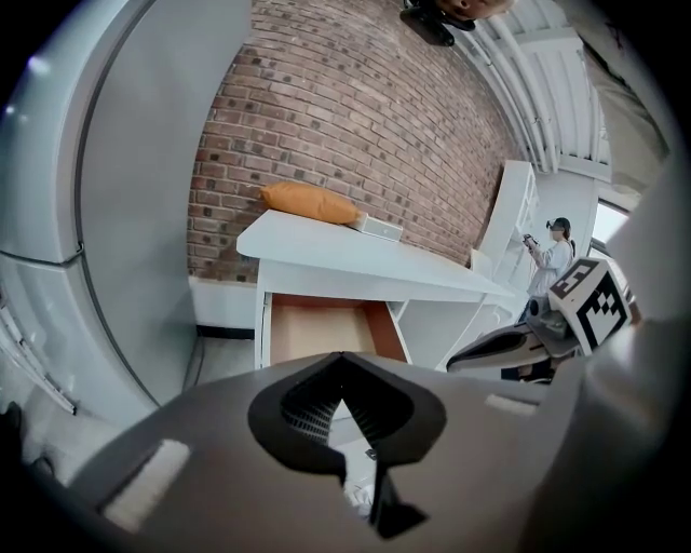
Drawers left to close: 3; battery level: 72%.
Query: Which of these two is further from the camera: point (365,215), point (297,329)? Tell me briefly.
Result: The more distant is point (365,215).
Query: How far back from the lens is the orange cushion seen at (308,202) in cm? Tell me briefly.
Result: I'd say 55.0 centimeters.
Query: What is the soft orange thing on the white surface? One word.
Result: Cushion
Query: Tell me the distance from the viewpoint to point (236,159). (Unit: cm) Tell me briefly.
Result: Its depth is about 50.7 centimeters.
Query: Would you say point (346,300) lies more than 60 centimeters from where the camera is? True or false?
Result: False.
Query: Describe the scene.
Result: A gripper is in front of a white piece of furniture with an open drawer, set against a brick wall. An orange cushion and a small white box rest on top. A person in a cap and light clothing stands in the background on the right.
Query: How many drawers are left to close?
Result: 3 drawers
